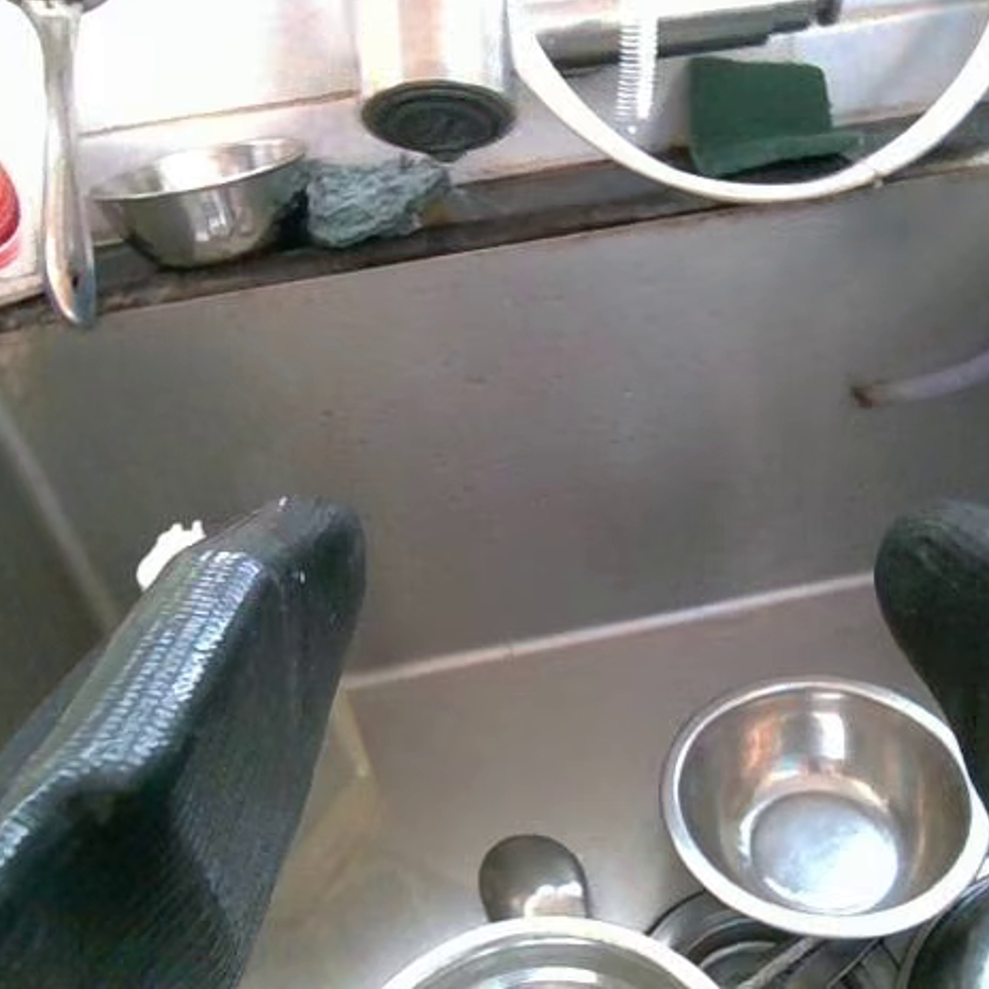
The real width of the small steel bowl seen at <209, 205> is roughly 7.1 centimeters.
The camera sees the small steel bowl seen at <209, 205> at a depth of 31.4 centimeters.
